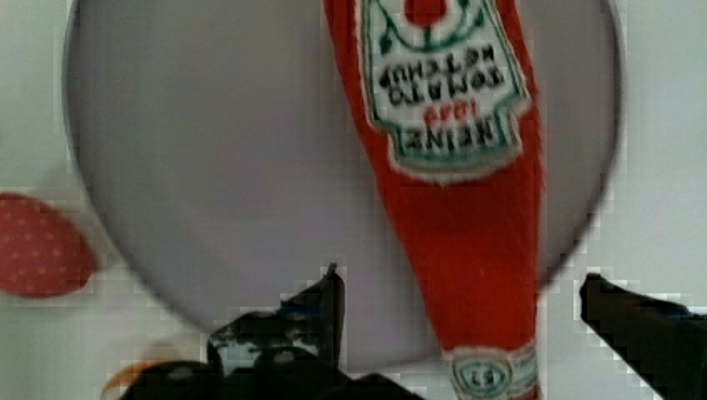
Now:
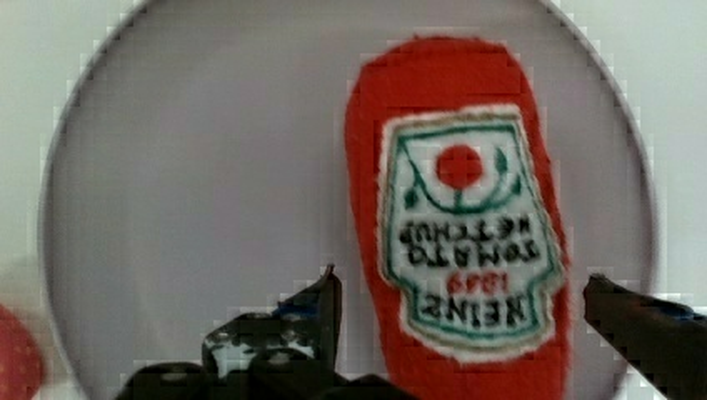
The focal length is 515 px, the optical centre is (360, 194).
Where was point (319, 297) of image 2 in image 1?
on the gripper
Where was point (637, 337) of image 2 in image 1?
on the gripper
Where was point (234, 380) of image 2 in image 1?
on the gripper
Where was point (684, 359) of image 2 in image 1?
on the gripper
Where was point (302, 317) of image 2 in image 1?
on the gripper
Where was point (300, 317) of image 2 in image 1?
on the gripper
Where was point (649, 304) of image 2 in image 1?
on the gripper
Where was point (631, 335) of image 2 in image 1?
on the gripper
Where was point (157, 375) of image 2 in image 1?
on the gripper
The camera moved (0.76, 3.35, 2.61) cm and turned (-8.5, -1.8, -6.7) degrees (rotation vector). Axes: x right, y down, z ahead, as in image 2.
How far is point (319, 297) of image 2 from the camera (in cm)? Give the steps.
Match in image 1: it moves with the camera, so can't triangulate
Depth by eye ≈ 13.4 cm
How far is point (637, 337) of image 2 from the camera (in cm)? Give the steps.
Match in image 1: it moves with the camera, so can't triangulate
Depth by eye ≈ 14.1 cm
